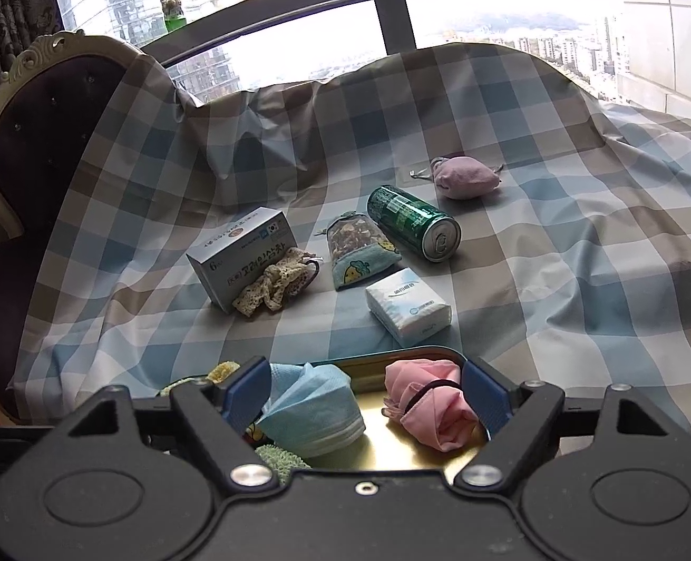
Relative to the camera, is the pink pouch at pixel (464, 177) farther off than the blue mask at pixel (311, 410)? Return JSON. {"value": true}
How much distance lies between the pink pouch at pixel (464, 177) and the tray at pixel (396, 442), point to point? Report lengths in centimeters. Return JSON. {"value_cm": 36.8}
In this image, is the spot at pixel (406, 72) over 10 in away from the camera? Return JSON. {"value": true}
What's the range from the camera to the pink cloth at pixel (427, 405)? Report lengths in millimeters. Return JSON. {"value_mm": 268}
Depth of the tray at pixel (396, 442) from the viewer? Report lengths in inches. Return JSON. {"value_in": 11.4}
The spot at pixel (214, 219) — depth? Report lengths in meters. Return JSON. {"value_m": 0.744}
